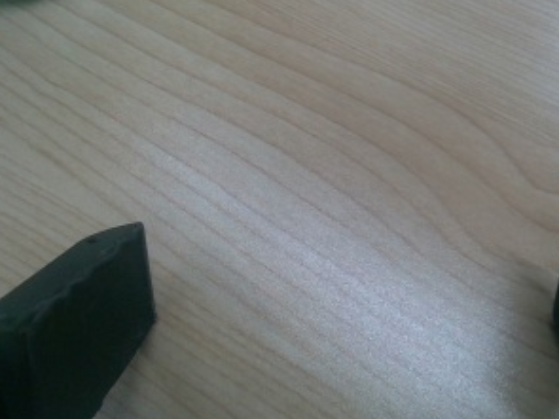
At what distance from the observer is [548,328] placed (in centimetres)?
9.1

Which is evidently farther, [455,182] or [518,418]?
[455,182]

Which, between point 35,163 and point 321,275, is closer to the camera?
point 321,275

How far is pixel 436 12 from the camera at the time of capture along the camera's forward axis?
0.14 meters

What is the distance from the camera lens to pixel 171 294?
102 mm

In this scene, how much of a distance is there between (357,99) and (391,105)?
0.01 m

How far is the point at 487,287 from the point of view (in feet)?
0.32

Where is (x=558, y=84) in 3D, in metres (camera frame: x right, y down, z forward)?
(0.087, -0.039, 0.121)

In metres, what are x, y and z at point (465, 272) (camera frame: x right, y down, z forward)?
(0.046, 0.016, 0.098)

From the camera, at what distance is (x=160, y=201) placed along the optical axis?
0.11m

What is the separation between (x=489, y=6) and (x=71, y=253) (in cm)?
15.0

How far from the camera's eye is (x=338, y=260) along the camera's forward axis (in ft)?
0.34

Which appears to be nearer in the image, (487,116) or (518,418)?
(518,418)

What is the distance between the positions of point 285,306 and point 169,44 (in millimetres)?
96

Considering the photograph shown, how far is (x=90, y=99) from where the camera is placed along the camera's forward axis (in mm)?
132

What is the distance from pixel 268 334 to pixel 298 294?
0.01 m

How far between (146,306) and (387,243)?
5.8 centimetres

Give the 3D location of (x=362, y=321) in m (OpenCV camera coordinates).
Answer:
(0.020, 0.026, 0.095)

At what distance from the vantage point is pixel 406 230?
0.342ft

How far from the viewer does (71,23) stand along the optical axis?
14.8 cm
